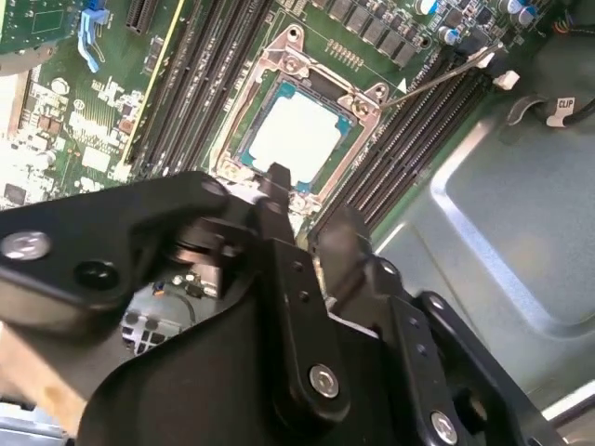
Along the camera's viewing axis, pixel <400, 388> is 75 millimeters out.
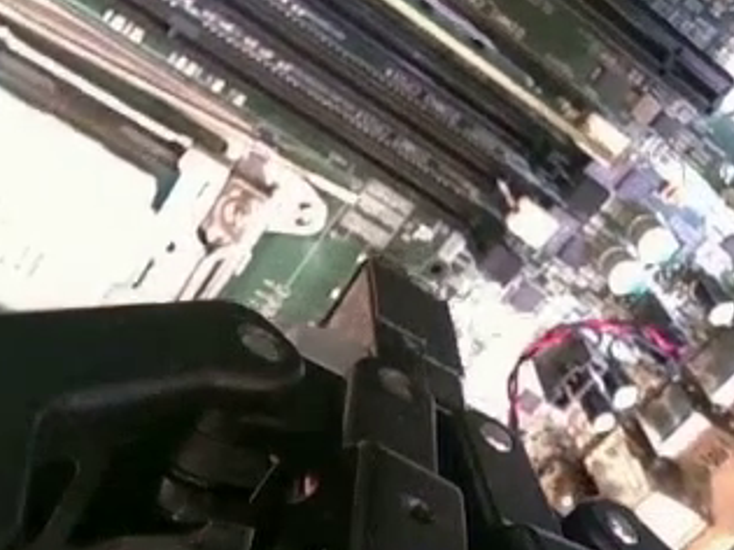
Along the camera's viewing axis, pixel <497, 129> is 184 millimeters out.
